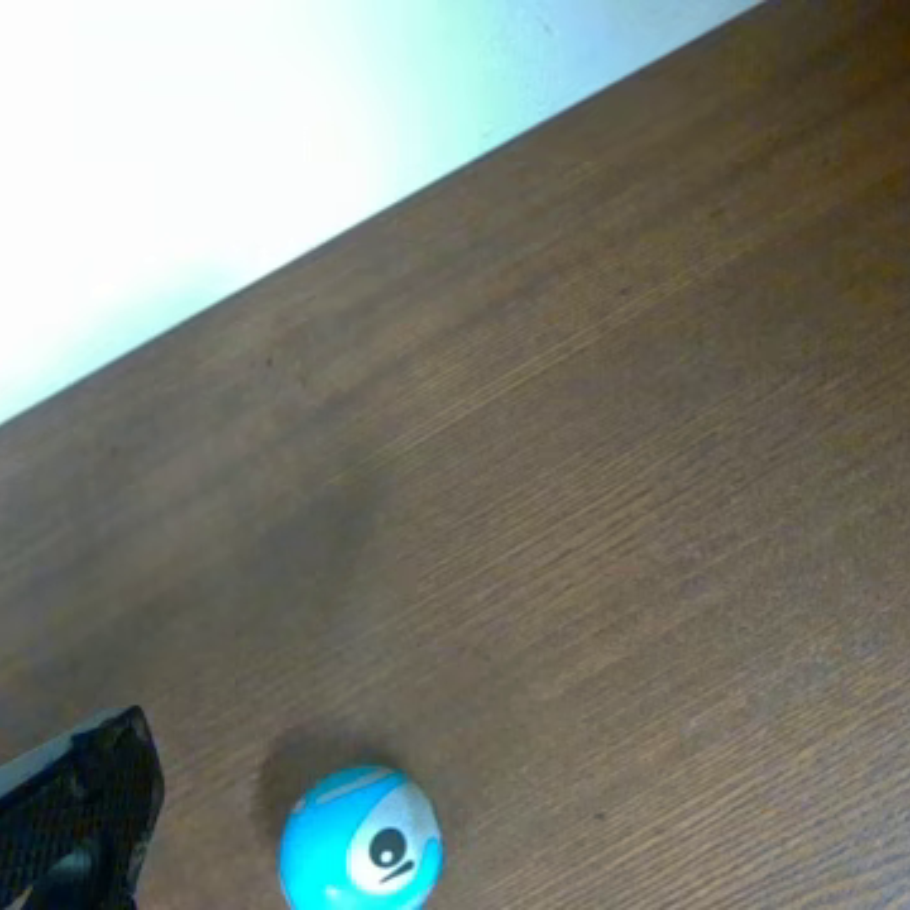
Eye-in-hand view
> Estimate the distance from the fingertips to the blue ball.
22.2 centimeters.
